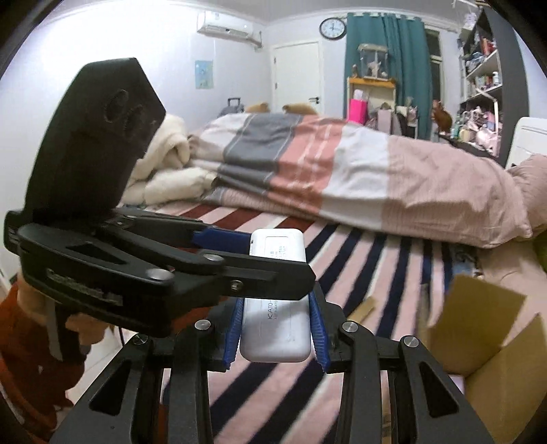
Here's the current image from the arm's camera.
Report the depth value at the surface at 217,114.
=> 233.3 centimeters.
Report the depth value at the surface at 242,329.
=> 9.8 centimeters.
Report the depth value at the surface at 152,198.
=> 65.8 centimeters.
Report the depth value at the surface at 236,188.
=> 64.6 centimeters.
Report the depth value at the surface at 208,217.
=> 59.5 centimeters.
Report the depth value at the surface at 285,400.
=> 20.5 centimeters.
